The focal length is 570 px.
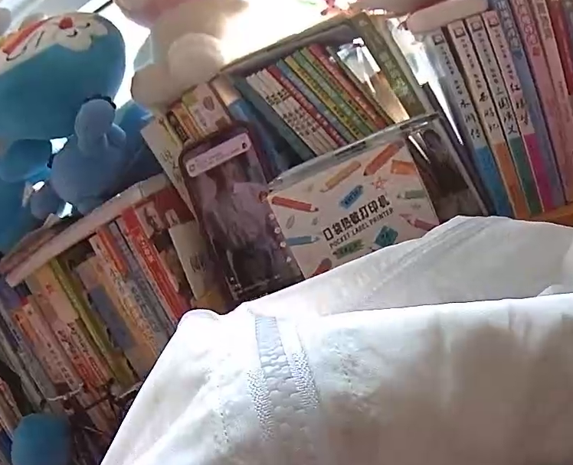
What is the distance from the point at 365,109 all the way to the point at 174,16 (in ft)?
0.690

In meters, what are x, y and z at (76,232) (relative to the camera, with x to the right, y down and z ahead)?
(-0.204, -0.008, 0.533)

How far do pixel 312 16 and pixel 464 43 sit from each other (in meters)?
0.160

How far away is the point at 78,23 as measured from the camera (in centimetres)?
52.5

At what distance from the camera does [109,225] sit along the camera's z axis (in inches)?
21.12

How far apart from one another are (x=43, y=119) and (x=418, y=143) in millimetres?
352

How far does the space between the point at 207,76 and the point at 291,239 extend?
0.180 metres

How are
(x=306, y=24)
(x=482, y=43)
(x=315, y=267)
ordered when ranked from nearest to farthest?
1. (x=482, y=43)
2. (x=315, y=267)
3. (x=306, y=24)

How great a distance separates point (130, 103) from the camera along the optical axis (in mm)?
559

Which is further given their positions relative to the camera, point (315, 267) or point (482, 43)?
point (315, 267)

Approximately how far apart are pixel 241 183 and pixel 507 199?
8.84 inches

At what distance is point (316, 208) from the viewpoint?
44.2 cm

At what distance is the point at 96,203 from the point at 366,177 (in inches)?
10.59

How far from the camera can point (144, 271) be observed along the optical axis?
0.545 meters

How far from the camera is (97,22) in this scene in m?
0.537

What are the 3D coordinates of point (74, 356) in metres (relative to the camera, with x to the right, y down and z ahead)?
(-0.231, 0.120, 0.578)

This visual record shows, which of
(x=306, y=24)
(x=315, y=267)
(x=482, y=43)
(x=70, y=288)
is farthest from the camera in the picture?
(x=70, y=288)

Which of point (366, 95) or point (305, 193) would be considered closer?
point (305, 193)

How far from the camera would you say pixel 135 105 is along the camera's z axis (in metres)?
0.558

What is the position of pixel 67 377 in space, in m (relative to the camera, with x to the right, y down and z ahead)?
(-0.242, 0.143, 0.579)

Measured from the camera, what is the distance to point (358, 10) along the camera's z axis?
18.72 inches

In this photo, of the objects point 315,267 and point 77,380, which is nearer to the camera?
point 315,267

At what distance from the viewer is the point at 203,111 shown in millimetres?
522
